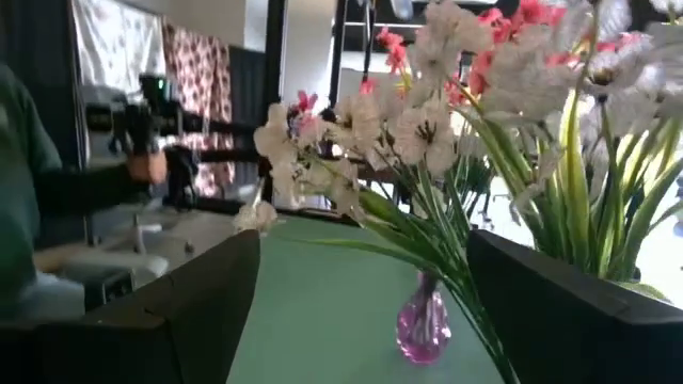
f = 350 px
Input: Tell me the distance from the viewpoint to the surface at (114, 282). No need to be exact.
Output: 43 centimeters
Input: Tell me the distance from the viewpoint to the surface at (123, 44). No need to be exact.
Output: 264 centimeters
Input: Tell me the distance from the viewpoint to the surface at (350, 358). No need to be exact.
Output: 40 centimeters
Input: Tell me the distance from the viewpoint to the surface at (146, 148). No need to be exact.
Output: 62 centimeters
